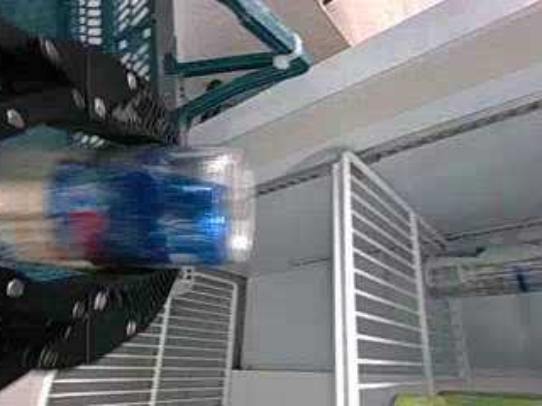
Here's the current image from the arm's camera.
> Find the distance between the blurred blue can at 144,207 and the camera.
5.8 in.
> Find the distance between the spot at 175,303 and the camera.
26.3 in.
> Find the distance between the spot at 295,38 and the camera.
8.2 in.
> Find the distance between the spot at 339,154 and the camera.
13.2 in.
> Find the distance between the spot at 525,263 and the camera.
13.5 in.
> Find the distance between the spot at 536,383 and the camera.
16.9 in.
